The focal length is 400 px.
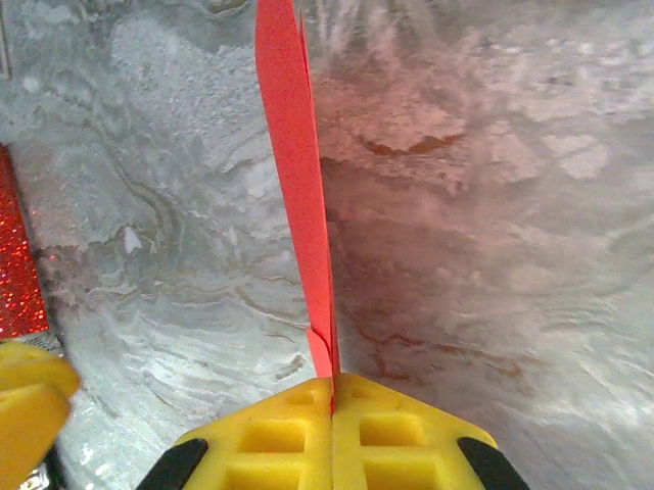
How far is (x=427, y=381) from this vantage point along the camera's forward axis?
0.15 m

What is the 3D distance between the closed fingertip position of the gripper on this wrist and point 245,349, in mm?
129

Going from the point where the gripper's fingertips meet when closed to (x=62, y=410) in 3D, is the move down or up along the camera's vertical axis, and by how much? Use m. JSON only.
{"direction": "down", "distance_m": 0.022}

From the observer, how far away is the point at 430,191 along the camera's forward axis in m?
0.14

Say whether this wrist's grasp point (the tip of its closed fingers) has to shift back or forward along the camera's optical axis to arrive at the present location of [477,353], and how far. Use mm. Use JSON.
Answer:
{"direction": "forward", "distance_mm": 44}

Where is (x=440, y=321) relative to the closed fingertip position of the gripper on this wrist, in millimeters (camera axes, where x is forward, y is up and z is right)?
(50, 8, 39)

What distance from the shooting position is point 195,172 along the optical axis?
8.42 inches

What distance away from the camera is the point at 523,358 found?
0.13 metres

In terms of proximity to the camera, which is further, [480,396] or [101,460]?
[101,460]

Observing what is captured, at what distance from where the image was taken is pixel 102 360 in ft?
1.08

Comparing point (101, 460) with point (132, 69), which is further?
point (101, 460)

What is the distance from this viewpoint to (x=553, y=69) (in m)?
0.11

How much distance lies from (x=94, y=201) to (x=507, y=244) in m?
0.28

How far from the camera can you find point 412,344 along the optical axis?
0.15 meters

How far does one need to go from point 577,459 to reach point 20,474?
0.17 meters

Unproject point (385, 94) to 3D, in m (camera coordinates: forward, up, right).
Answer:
(0.142, 0.054, 0.020)

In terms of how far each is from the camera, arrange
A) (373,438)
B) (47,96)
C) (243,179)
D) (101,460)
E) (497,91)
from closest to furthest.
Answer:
(373,438)
(497,91)
(243,179)
(47,96)
(101,460)

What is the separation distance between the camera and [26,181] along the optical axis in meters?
0.37

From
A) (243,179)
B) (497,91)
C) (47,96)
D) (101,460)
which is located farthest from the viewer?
(101,460)

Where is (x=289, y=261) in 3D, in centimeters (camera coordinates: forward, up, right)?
(18.3, -0.7, -1.8)

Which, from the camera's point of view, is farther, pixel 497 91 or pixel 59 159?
pixel 59 159

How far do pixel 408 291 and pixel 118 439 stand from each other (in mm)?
317

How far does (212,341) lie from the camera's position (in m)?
0.23

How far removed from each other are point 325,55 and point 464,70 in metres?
0.06

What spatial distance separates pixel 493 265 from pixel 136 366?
26.9 centimetres

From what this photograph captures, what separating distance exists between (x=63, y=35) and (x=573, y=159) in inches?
12.90

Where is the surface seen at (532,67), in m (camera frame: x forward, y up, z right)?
(0.114, 0.051, 0.059)
